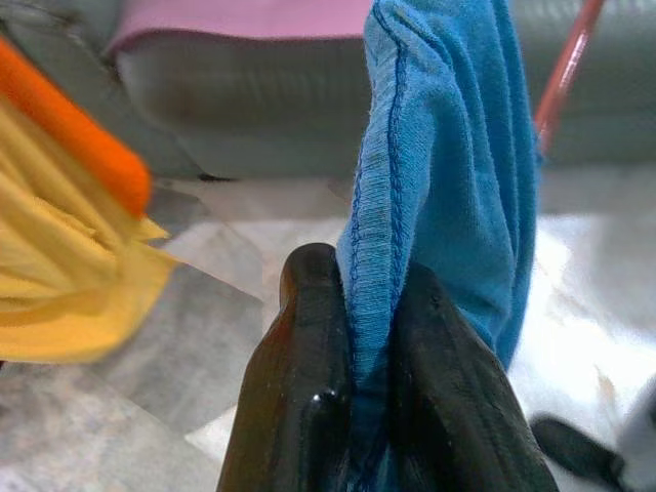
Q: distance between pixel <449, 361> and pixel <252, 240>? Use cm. 90.4
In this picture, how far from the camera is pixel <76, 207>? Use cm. 54.5
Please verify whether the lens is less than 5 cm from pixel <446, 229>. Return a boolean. false
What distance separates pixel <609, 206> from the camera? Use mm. 872
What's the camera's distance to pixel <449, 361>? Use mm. 60
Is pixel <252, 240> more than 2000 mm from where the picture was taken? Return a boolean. false
